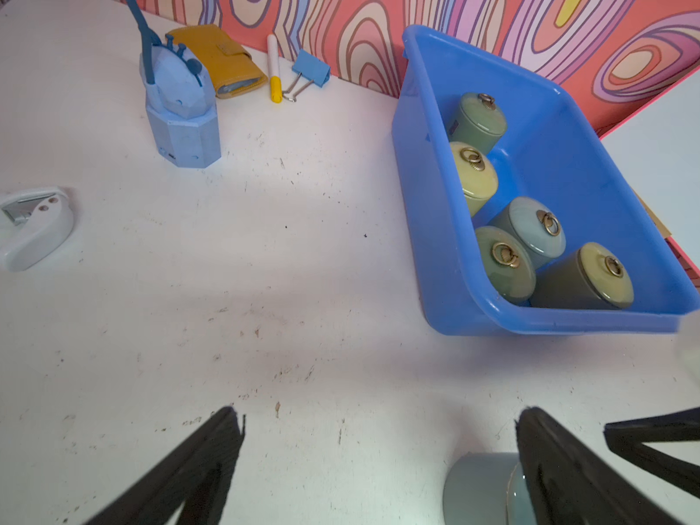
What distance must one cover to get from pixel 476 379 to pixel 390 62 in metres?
0.492

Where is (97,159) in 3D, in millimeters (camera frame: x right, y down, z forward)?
(-240, -93, 306)

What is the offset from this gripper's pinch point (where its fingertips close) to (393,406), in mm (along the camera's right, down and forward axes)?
(32, 76, 178)

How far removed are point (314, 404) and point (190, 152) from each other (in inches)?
10.25

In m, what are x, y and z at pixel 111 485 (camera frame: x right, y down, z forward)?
(-0.151, 0.134, 0.207)

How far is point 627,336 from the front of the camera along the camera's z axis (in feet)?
1.330

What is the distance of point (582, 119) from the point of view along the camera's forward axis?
0.417 metres

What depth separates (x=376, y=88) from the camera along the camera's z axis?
53.9 cm

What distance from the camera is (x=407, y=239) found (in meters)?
0.371

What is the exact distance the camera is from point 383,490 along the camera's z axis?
24.1 centimetres

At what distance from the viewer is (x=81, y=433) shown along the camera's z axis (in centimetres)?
21.5

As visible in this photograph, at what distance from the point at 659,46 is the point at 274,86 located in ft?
2.224

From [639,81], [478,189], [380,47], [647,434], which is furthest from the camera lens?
[639,81]

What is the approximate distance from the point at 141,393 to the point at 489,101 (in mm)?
490

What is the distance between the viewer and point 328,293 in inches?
12.13

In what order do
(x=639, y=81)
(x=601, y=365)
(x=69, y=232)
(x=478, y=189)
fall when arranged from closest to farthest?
(x=69, y=232) → (x=478, y=189) → (x=601, y=365) → (x=639, y=81)

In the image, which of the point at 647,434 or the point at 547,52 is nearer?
the point at 647,434

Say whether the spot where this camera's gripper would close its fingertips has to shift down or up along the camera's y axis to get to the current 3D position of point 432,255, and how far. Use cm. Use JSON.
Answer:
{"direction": "up", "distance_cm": 5.6}

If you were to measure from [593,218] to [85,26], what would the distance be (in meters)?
0.690

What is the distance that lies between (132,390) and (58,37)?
15.22 inches

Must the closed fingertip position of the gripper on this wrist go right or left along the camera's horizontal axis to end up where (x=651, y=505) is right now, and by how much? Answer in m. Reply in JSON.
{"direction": "right", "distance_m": 0.051}

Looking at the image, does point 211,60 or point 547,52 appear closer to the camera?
point 211,60

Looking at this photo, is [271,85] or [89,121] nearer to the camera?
[89,121]

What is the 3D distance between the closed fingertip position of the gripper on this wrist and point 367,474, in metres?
0.187

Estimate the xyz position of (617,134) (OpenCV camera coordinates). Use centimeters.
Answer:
(53.9, -24.2, 53.6)

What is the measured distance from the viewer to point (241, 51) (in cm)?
41.1

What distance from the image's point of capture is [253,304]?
28.3 cm
